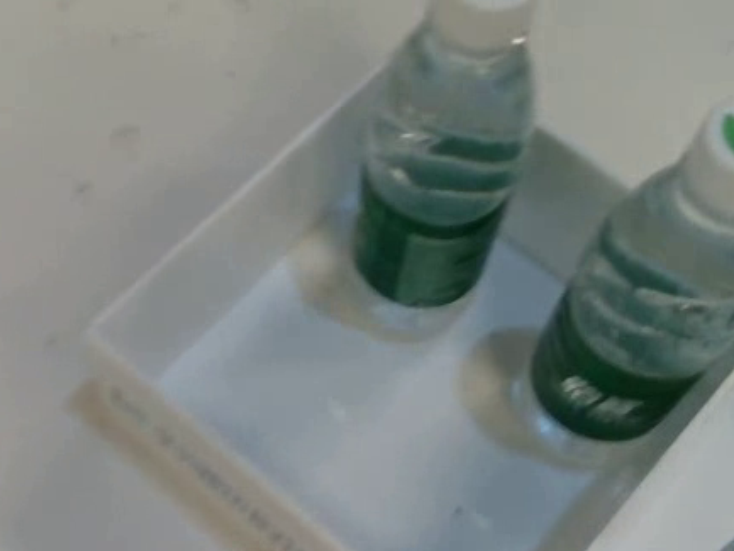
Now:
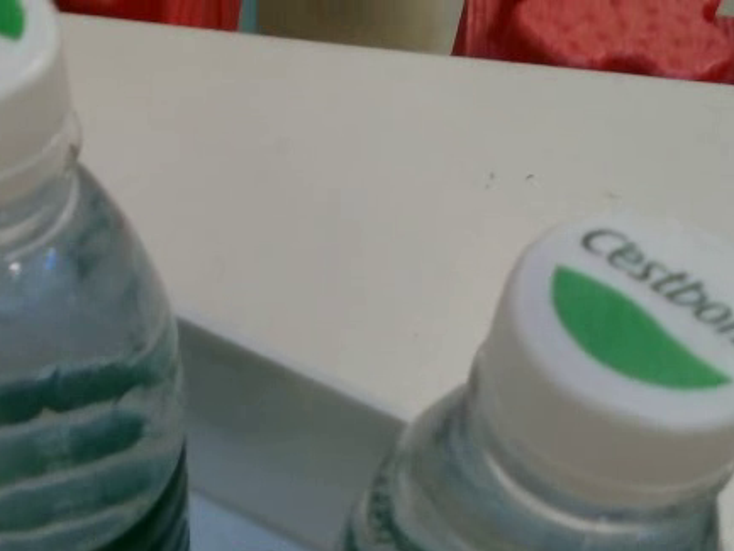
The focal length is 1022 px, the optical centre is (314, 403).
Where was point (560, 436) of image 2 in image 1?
[711, 182]
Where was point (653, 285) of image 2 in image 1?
out of view
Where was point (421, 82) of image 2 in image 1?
out of view
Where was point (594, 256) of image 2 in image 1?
out of view
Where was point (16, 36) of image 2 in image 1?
out of view
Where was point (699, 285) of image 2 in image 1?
out of view
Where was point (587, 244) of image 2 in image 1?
out of view
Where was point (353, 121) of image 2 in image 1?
out of view
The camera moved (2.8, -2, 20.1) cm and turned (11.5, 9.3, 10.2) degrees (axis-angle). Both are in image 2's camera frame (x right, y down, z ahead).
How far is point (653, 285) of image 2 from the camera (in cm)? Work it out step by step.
Match in image 1: out of view, so can't triangulate
Depth by eye ≈ 11.7 cm
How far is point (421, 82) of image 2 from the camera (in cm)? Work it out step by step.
Match in image 1: out of view, so can't triangulate
Depth by eye ≈ 44.4 cm
